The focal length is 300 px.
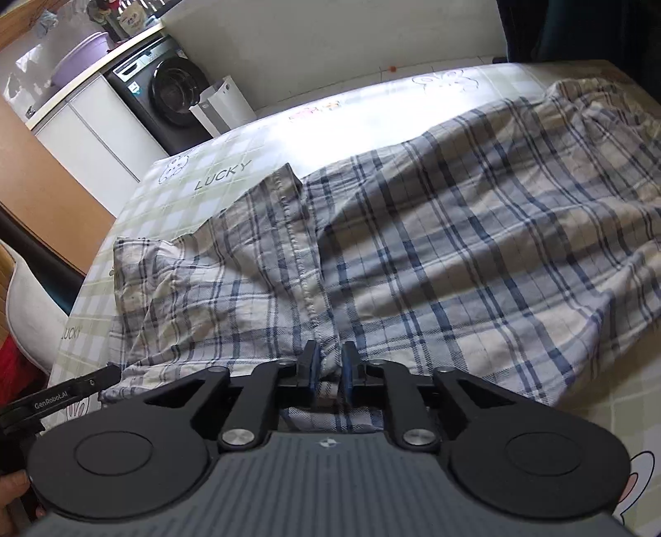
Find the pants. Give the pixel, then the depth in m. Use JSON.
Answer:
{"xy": [455, 231], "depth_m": 0.194}

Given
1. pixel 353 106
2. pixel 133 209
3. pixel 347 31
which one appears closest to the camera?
pixel 353 106

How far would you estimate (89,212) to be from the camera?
1.105 metres

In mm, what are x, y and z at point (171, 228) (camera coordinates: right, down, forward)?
(-197, -57, 377)

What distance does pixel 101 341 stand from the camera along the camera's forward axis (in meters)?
0.300

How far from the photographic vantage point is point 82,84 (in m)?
1.015

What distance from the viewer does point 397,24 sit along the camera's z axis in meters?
1.283

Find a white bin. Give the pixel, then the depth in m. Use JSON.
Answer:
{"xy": [223, 108], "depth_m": 1.532}

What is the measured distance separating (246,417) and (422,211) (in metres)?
0.185

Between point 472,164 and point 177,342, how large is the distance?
25.2 centimetres

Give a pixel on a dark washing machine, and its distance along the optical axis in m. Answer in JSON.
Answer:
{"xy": [174, 91], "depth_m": 1.554}

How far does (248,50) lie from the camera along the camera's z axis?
1.528 m

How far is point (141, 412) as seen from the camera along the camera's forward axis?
0.059 m

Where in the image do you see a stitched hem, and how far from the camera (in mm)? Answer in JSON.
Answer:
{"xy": [298, 244], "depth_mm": 225}

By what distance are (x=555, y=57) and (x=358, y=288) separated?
41.0 cm

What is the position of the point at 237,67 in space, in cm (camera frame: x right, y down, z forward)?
(-53.3, -127.4, 163.3)

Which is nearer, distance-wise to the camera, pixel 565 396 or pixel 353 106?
pixel 565 396

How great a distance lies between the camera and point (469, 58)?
134.4 cm

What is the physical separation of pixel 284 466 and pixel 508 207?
20.1cm

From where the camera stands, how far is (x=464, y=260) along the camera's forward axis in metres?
0.177
